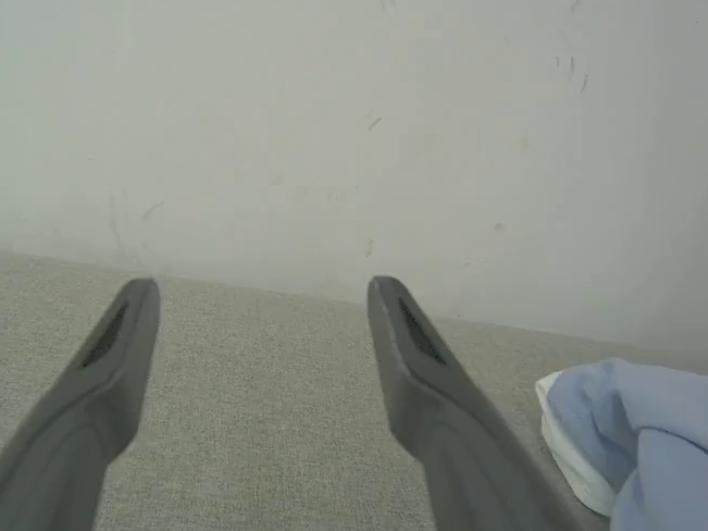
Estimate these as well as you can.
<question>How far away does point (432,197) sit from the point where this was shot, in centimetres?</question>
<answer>The camera is 55 centimetres from point (432,197).</answer>
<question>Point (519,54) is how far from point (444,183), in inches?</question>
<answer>Roughly 5 inches in a straight line.</answer>
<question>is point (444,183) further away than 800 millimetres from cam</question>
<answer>No</answer>
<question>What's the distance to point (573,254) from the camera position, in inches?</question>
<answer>Approximately 24 inches.</answer>
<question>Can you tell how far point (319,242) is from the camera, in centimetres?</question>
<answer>56 centimetres or so.</answer>
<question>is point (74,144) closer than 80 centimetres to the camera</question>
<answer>Yes</answer>
